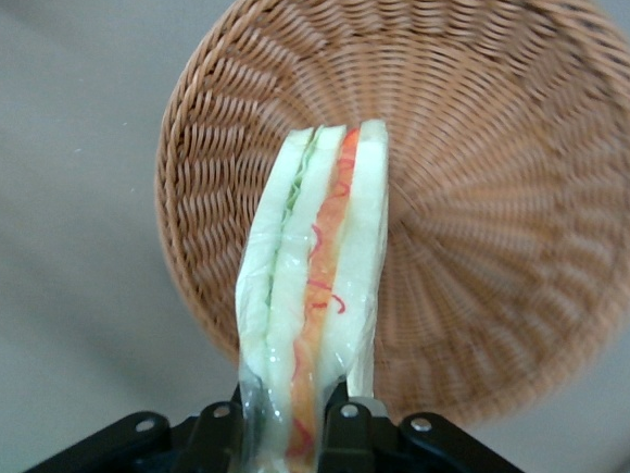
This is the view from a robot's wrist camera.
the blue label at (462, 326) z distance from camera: can't see any blue label
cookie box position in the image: no cookie box in this image
camera depth of the point at (345, 41): 10.5 in
camera depth of the point at (60, 318): 15.0 in
pixel of the basket: (500, 193)
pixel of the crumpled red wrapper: no crumpled red wrapper visible
